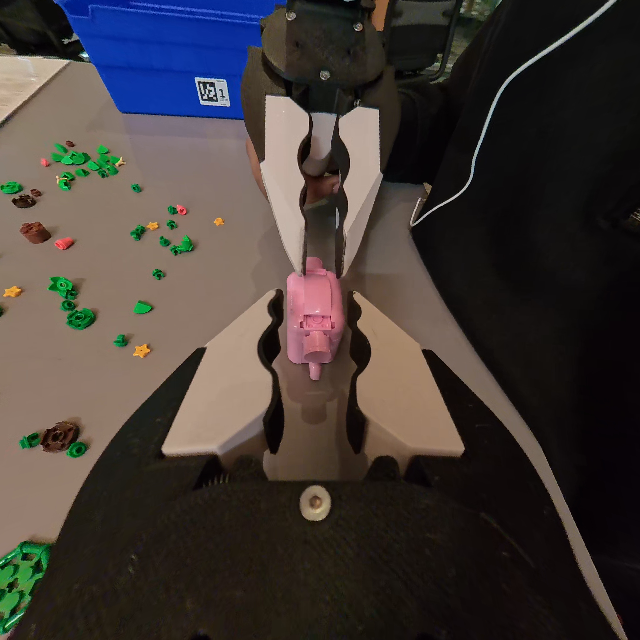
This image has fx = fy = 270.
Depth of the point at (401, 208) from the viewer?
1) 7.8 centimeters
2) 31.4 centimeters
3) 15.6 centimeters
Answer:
2) 31.4 centimeters
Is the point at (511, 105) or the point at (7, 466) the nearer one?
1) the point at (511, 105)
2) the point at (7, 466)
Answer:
2) the point at (7, 466)
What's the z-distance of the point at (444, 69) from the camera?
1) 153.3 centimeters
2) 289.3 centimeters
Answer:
1) 153.3 centimeters
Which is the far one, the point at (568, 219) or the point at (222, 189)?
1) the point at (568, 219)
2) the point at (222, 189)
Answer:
2) the point at (222, 189)
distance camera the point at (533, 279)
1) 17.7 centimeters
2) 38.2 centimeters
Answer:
1) 17.7 centimeters
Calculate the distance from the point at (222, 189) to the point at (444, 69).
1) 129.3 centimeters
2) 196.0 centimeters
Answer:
2) 196.0 centimeters
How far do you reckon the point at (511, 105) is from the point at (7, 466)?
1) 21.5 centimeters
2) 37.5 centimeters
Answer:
2) 37.5 centimeters
